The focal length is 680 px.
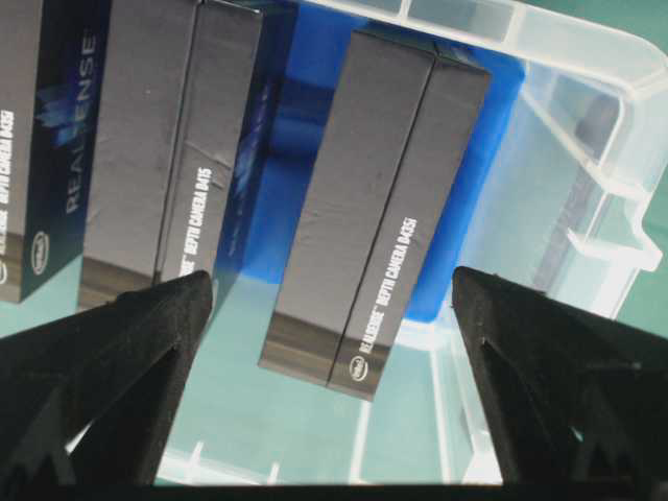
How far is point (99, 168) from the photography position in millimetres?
264

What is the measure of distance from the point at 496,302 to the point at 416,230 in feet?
0.430

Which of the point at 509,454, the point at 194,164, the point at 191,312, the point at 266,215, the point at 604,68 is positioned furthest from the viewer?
the point at 266,215

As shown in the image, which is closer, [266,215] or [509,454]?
[509,454]

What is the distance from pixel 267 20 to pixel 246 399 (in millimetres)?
153

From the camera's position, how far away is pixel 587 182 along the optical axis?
0.697 ft

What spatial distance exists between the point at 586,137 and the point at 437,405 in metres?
0.149

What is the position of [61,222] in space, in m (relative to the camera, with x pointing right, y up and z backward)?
(-0.124, 0.017, -0.313)

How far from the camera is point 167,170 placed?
0.262 meters

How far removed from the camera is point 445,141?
0.808 ft

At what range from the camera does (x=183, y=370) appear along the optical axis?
14.6 centimetres

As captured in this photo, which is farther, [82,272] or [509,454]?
[82,272]

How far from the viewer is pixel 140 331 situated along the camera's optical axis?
0.119 m

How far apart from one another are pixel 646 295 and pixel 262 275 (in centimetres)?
21.3

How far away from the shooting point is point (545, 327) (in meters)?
0.109

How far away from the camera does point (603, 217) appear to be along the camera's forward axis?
204 mm

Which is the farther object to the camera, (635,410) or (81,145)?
(81,145)

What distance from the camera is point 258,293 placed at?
0.361 metres

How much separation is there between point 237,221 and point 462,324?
0.172 metres

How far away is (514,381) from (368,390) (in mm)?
162

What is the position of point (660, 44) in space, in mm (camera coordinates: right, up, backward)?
(158, 103, -323)

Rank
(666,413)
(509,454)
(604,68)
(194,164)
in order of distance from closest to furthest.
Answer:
(666,413)
(509,454)
(604,68)
(194,164)

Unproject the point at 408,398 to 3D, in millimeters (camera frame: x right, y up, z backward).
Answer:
(37, -66, -320)
